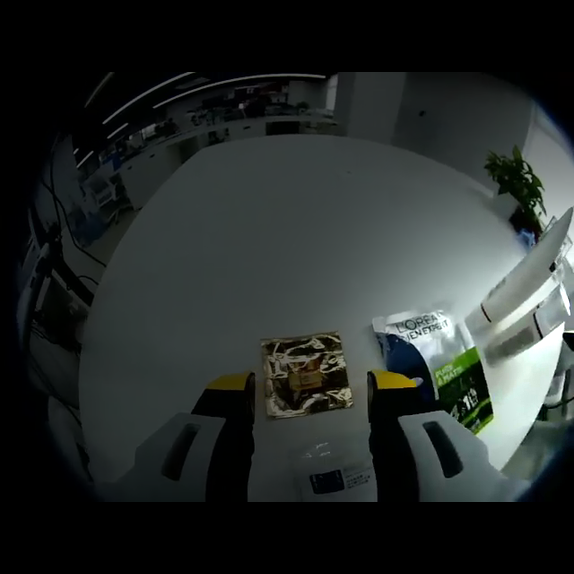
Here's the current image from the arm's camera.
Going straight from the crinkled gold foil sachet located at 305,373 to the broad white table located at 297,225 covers 17.4 cm.
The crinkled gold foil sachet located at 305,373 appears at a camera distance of 13.4 cm.
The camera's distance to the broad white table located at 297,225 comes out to 22.9 cm.
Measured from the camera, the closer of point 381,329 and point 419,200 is point 381,329.
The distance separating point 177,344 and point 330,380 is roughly 13.5 cm.
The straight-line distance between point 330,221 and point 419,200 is 24.4 cm.
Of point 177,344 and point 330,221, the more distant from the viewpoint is point 330,221.
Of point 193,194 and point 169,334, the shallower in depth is point 169,334.
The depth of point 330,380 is 13.2 cm.
